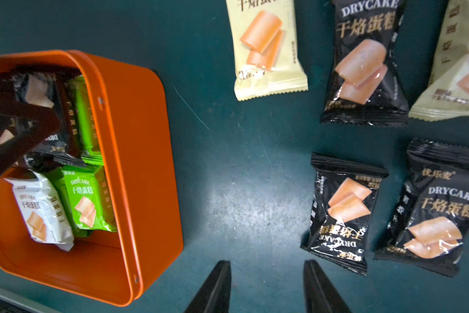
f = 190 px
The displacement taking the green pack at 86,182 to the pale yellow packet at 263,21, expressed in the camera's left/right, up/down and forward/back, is 17cm to the right, 10cm up and 6cm back.
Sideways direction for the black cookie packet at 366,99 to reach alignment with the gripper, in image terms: left.
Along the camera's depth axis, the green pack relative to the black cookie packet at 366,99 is farther.
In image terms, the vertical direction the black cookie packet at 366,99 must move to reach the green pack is down.
